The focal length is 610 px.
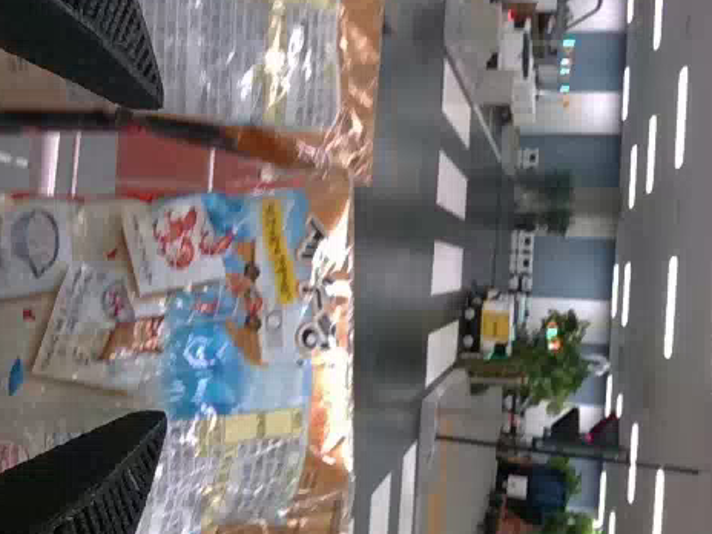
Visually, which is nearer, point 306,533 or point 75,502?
point 75,502

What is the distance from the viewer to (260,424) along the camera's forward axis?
0.771 ft

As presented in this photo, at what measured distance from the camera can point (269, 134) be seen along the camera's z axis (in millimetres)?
256

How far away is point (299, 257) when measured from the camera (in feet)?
0.81

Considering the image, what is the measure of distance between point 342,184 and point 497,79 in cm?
737.8

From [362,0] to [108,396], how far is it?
0.18m

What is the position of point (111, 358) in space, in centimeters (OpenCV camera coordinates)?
(-8.2, 3.1, 20.9)

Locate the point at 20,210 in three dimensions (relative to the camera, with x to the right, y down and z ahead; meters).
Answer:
(-0.116, -0.020, 0.217)

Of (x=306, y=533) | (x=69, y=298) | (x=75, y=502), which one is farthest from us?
(x=306, y=533)

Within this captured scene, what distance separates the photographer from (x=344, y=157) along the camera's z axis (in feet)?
0.88

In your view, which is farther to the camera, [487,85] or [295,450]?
[487,85]

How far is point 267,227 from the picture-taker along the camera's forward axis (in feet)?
0.79

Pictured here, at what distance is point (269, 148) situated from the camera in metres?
0.26

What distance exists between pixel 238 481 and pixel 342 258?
98mm

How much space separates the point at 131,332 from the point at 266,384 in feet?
0.17

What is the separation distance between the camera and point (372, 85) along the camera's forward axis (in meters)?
0.27

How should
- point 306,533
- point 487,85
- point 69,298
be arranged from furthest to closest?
point 487,85 > point 306,533 > point 69,298

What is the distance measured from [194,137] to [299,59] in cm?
5.6

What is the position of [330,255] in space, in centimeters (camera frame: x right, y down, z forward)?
(-1.0, -0.5, 25.8)

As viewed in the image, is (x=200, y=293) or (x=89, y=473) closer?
(x=89, y=473)

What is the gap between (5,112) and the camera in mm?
251

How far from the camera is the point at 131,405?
0.21 metres

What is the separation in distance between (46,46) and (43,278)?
0.298ft
